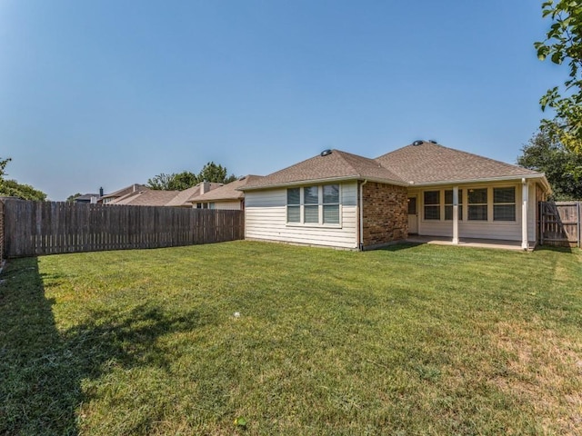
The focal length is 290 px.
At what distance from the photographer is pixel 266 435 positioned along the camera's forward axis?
177cm

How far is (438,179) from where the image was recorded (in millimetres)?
11156

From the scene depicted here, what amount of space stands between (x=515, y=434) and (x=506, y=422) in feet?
0.36

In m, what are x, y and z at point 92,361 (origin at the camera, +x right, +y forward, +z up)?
(-1.81, 2.61, -1.32)

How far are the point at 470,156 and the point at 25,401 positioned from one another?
14.8m

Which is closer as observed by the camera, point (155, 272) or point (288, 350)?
point (288, 350)

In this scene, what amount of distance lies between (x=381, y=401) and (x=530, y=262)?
805 cm

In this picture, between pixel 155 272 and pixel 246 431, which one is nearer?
pixel 246 431

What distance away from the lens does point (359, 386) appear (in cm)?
228

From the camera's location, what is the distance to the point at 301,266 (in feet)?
23.5

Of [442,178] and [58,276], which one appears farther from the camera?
[442,178]

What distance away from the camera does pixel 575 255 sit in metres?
9.09

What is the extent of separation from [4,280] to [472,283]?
9192 mm

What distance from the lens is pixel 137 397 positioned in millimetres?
2125

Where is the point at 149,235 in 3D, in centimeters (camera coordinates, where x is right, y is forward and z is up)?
(-581, 1175, -73)

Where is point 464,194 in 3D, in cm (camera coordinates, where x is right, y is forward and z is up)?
(756, 1248, 101)

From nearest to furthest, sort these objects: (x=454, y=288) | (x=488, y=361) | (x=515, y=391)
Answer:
(x=515, y=391), (x=488, y=361), (x=454, y=288)

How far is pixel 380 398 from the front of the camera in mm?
2133

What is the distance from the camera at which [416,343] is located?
2994 millimetres

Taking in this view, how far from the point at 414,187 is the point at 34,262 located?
1383 centimetres

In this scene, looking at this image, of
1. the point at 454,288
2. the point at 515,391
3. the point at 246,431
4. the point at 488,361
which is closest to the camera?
the point at 246,431

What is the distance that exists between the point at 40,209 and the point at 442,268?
12.1 m

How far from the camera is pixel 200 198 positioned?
21.1m
